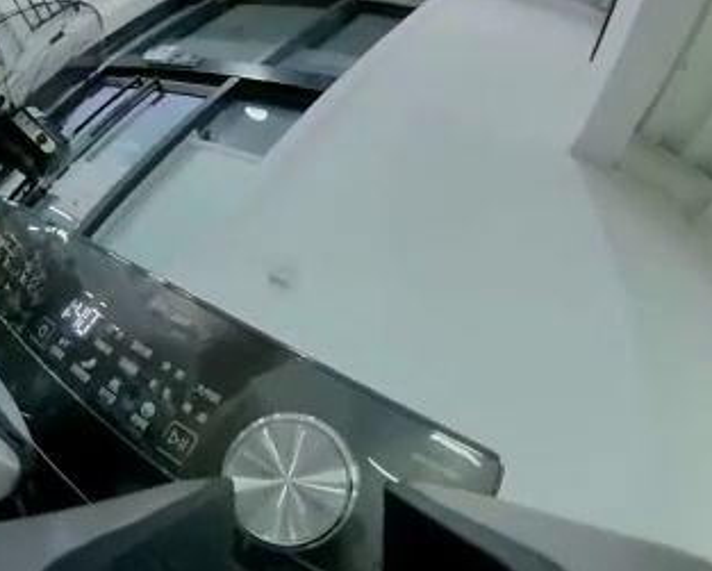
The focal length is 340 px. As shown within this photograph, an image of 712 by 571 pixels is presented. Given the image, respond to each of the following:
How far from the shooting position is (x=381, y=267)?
111.4 cm

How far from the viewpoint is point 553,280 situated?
1104 millimetres

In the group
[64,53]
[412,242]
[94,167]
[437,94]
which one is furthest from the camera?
[64,53]

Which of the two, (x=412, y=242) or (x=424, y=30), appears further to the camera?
(x=424, y=30)

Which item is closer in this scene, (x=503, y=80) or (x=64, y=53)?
(x=503, y=80)

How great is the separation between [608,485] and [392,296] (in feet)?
2.784

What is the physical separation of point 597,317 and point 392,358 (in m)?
0.708

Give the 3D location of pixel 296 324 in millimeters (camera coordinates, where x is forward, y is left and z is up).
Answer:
(1011, 176, -115)

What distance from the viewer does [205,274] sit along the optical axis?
1096 mm

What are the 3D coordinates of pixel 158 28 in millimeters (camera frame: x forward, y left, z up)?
(3161, 2180, 3093)

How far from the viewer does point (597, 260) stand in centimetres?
115.3

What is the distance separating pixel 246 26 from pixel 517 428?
4.229 metres

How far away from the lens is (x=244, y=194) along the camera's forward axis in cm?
127.7

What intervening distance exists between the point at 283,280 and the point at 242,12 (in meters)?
4.162

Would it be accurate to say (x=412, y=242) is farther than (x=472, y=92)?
No

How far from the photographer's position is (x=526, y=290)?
1.083m

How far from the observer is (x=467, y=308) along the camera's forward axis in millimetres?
1045

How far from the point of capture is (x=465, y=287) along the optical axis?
108.0 centimetres

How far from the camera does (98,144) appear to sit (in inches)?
81.71

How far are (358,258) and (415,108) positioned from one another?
0.900m

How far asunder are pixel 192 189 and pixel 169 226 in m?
0.272

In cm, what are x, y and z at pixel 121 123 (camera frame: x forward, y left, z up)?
(218.4, 175.3, 130.0)

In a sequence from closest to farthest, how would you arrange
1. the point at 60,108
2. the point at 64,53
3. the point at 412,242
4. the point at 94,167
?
1. the point at 412,242
2. the point at 94,167
3. the point at 60,108
4. the point at 64,53
